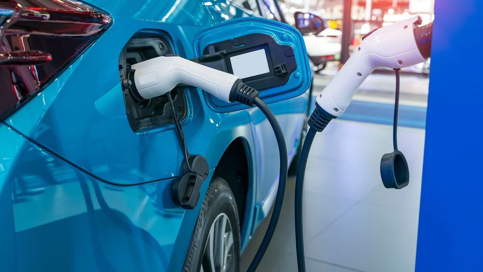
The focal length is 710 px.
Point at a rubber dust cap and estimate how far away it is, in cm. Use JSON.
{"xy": [394, 170], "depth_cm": 118.4}
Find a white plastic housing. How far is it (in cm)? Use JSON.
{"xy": [370, 59], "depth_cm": 115.0}
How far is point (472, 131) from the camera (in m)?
0.98
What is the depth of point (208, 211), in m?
1.45
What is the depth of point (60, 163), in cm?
101.8
